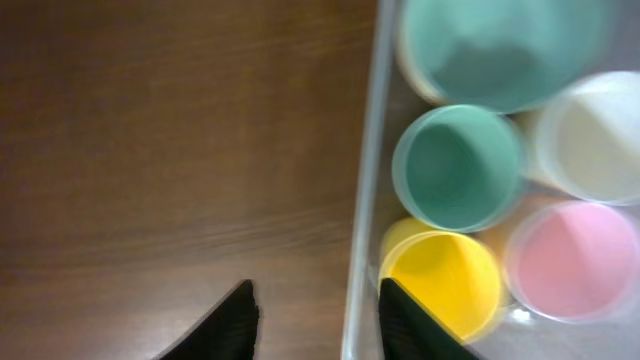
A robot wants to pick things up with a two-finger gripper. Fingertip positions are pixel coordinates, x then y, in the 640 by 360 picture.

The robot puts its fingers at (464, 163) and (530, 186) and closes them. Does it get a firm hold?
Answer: Yes

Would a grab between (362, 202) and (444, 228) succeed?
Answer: No

